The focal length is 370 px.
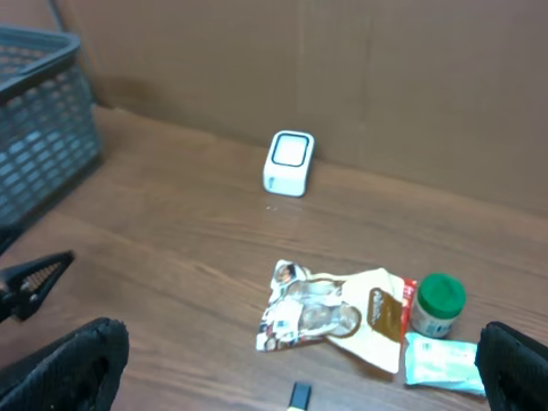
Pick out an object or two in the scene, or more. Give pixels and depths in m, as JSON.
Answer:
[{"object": "scanner", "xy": [289, 162], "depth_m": 0.770}, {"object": "green-capped bottle", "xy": [440, 301], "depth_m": 0.492}, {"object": "snack packet", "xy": [335, 317], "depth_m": 0.539}, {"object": "basket", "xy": [9, 114], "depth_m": 0.658}]

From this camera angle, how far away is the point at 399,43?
633 mm

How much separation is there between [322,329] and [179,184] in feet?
1.57

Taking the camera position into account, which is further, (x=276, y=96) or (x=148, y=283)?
(x=276, y=96)

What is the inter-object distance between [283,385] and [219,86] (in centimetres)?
67.4

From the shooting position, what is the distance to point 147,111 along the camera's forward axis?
1.09 metres

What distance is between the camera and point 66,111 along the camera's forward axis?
0.76 meters

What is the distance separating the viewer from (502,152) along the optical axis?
66.3 cm

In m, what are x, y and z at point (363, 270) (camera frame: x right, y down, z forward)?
(0.159, 0.114, 0.643)

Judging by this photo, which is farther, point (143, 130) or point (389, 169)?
point (143, 130)

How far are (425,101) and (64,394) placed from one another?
2.363 ft

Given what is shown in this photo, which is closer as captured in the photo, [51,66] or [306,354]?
[306,354]

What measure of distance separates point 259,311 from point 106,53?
2.715ft

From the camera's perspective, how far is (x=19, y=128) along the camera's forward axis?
68.2 centimetres

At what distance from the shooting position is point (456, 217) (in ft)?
2.33

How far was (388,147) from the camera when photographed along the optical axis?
30.56 inches

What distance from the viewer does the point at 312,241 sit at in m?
0.70

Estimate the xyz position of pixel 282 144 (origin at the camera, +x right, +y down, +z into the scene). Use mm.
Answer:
(20, -131, 794)
